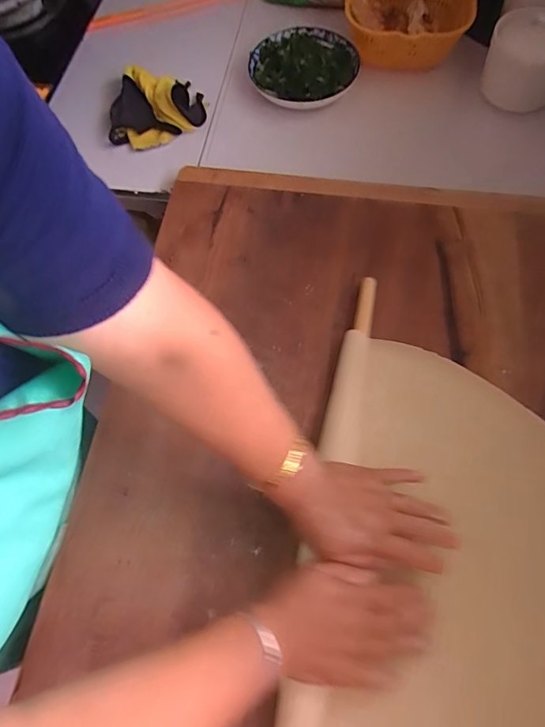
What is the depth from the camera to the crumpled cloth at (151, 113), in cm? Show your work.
Opposite edges: (109, 113), (207, 113)
Physical size parallel to the image plane: about 15.8 cm
Size in pixels = 207 - 109 = 98 px
Focal length: about 450 px
Distance from the camera = focal length * physical size / size in pixels = 450 * 15.8 / 98 = 72.6 cm
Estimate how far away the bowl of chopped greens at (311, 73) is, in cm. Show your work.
Opposite edges: (248, 66), (360, 66)
Physical size parallel to the image plane: about 18.3 cm
Size in pixels = 360 - 248 = 112 px
Distance from the camera = focal length * physical size / size in pixels = 450 * 18.3 / 112 = 73.5 cm
